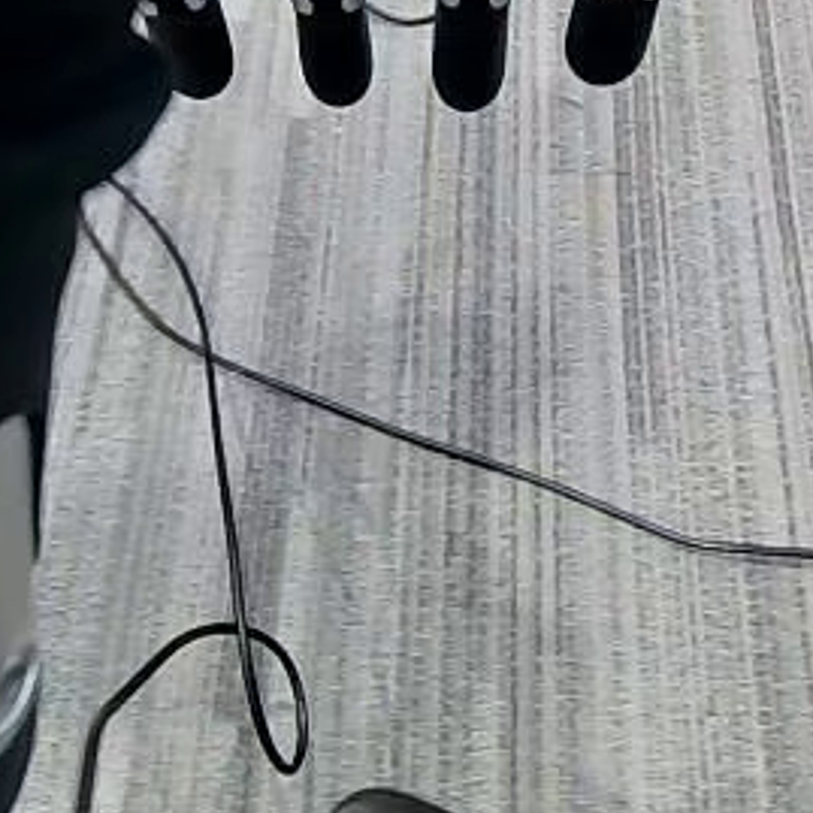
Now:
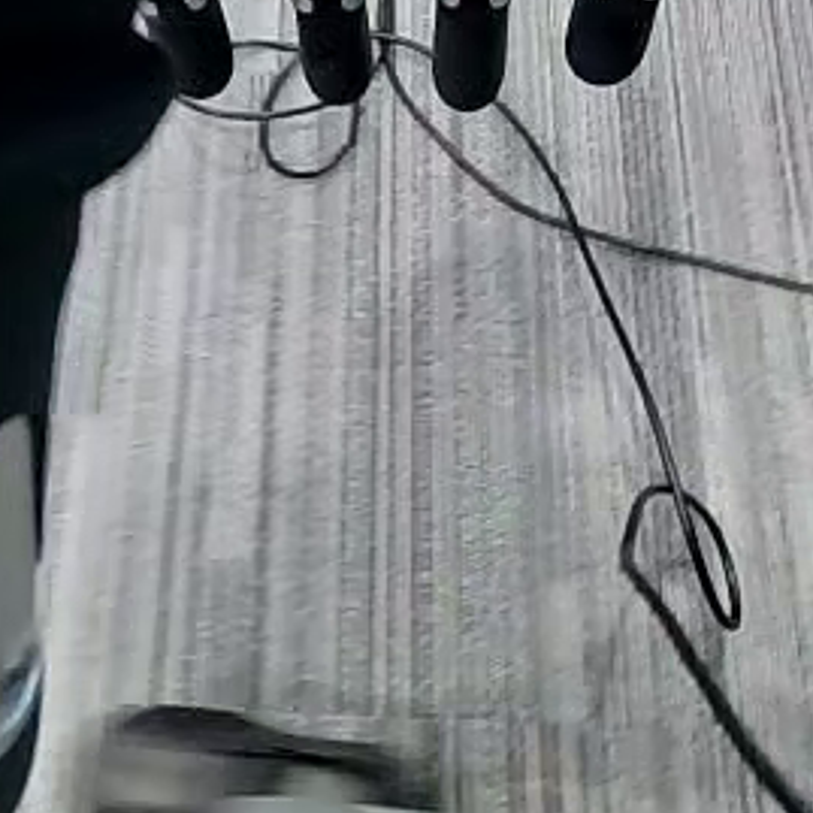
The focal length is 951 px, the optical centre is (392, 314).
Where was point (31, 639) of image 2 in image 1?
on the gripper
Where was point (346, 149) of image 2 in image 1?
hidden
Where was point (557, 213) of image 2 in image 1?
[194, 337]
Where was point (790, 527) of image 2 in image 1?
[346, 669]
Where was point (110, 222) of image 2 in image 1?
out of view
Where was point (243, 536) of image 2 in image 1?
out of view
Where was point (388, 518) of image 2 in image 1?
out of view
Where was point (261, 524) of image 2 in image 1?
out of view
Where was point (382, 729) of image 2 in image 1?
out of view
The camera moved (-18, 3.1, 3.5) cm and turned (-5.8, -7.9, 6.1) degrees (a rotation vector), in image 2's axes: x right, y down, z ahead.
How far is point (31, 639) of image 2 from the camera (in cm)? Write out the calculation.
Match in image 1: it moves with the camera, so can't triangulate
Estimated depth ≈ 10.4 cm
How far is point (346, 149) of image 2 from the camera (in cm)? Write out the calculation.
Match in image 1: hidden, so can't triangulate
Estimated depth ≈ 77.5 cm
